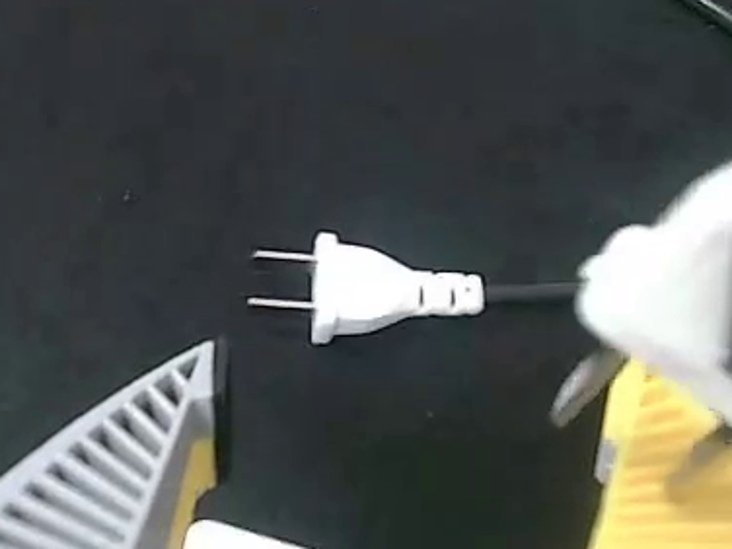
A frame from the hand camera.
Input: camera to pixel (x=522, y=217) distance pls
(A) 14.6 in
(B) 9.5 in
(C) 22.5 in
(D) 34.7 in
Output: B
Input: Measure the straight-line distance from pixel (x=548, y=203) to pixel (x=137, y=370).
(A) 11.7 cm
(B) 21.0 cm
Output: A
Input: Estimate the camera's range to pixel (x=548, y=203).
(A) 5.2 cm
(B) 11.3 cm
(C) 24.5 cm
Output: C
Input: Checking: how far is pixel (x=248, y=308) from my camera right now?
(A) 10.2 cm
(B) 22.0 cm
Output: B
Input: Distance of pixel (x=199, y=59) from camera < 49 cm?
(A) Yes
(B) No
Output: A
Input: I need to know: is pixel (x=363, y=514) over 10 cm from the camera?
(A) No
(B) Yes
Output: B
